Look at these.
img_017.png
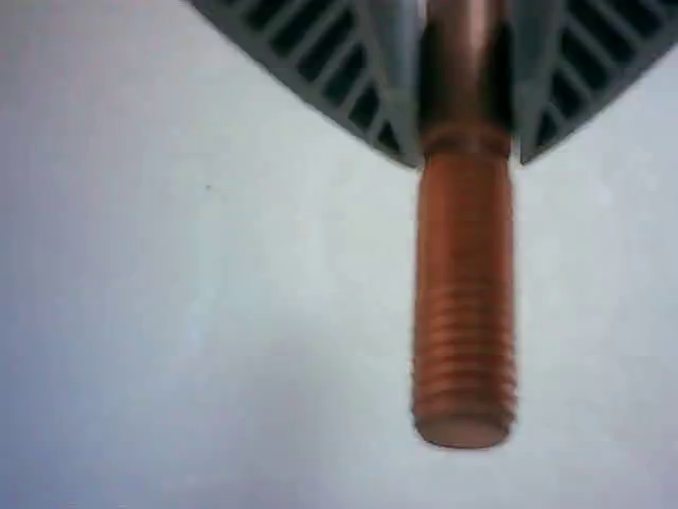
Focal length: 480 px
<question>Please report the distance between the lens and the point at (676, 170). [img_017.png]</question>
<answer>6.5 inches</answer>
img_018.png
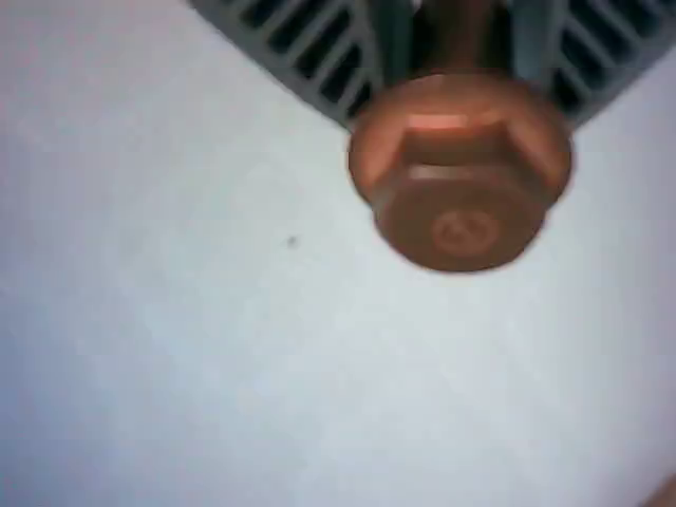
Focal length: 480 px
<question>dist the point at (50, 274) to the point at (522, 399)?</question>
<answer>10.8 inches</answer>
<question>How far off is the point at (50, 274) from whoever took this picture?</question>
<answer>11.1 inches</answer>
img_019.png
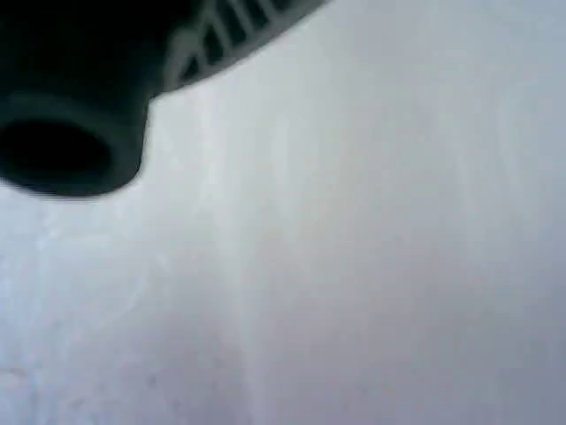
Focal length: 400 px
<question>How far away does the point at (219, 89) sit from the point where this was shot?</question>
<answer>8.5 inches</answer>
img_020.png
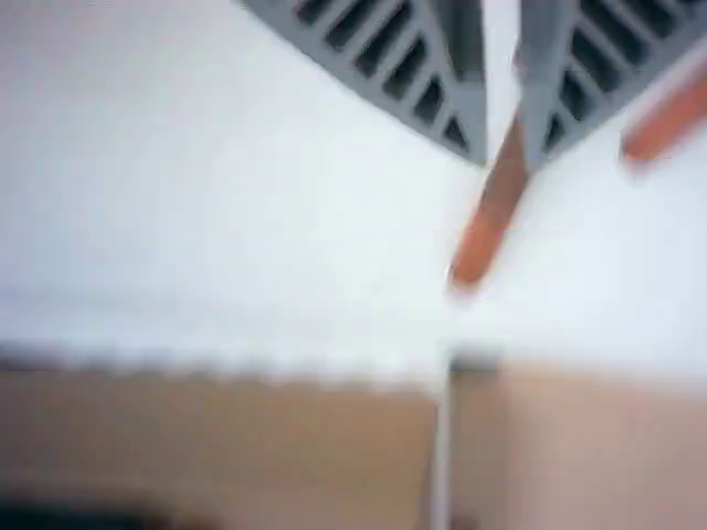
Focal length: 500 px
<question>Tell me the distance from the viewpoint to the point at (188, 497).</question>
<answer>7.1 inches</answer>
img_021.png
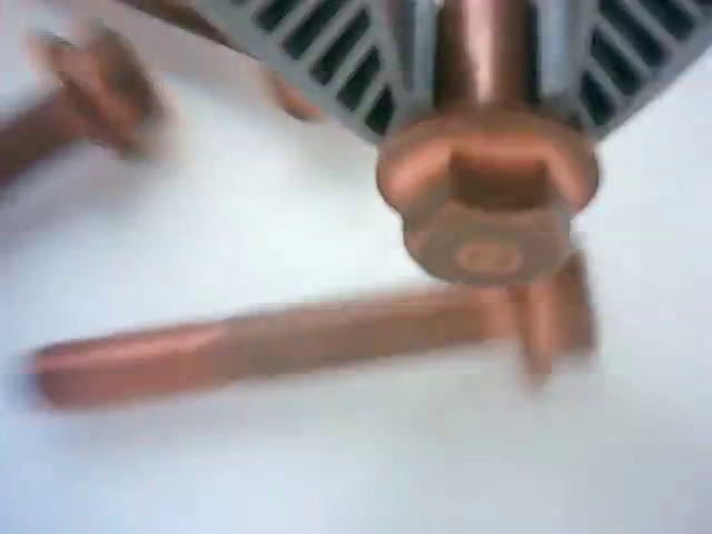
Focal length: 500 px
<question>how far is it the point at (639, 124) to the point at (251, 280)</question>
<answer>5.0 inches</answer>
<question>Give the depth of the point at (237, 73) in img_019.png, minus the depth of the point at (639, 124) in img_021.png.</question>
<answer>2.6 inches</answer>
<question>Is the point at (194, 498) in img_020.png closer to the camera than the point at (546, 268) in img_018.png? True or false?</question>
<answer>True</answer>
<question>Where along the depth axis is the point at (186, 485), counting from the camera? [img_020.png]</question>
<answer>7.2 inches</answer>
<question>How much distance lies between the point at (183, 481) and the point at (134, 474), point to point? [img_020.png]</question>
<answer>0.7 inches</answer>
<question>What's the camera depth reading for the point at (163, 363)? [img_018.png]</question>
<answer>11.2 inches</answer>
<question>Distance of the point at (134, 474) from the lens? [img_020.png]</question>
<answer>7.2 inches</answer>
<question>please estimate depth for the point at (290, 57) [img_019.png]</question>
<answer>8.2 inches</answer>
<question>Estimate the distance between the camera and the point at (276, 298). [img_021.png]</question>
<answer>6.6 inches</answer>
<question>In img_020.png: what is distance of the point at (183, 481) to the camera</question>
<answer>7.2 inches</answer>
